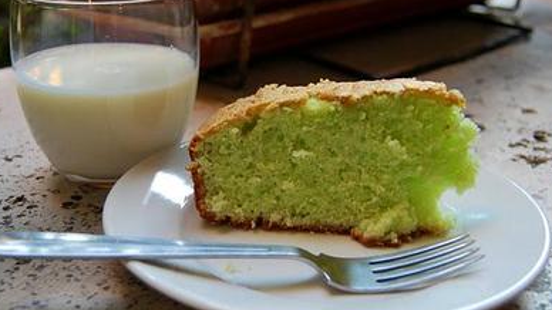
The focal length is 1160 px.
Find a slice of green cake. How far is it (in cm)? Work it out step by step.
Position in the image: (337, 158)
Endpoints: (189, 167), (471, 152)
Size in the image = sqrt((471 - 189)**2 + (167 - 152)**2) = 282 px
True size ~ 11.4 cm
Distance = focal length * true size / size in the image = 1160 * 11.4 / 282 = 46.9 cm
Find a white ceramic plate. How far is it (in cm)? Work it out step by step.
Position in the image: (299, 285)
Endpoints: (107, 229), (538, 272)
Size in the image = sqrt((538 - 107)**2 + (272 - 229)**2) = 433 px
True size ~ 15.8 cm
Distance = focal length * true size / size in the image = 1160 * 15.8 / 433 = 42.3 cm
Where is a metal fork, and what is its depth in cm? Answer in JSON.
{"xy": [330, 266], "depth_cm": 42.6}
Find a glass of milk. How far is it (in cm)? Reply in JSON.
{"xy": [104, 68], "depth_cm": 50.0}
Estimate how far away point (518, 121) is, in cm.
62.9
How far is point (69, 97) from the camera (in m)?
0.483
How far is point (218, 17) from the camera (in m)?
0.647
